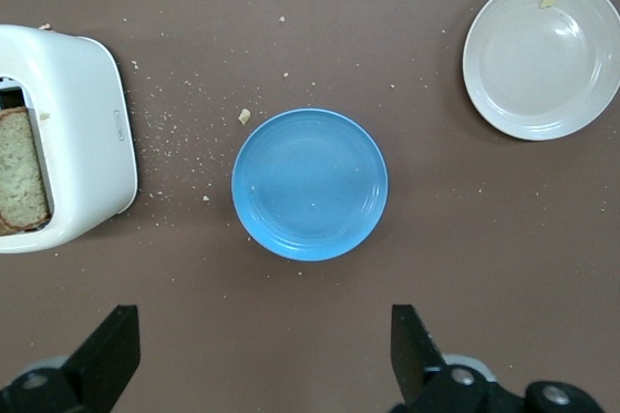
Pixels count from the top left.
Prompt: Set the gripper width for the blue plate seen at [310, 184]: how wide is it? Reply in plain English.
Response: The span of the blue plate seen at [310, 184] from edge to edge is 0.199 m.

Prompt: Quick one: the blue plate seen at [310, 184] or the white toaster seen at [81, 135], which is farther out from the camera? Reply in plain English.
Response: Checking the white toaster seen at [81, 135] against the blue plate seen at [310, 184], the farther from the camera turns out to be the blue plate.

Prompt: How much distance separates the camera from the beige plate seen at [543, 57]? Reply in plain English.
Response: Judging by eye, the beige plate seen at [543, 57] is 0.532 m from the camera.

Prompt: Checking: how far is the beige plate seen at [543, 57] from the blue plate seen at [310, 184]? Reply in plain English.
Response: From the beige plate seen at [543, 57] to the blue plate seen at [310, 184] it is 0.333 m.

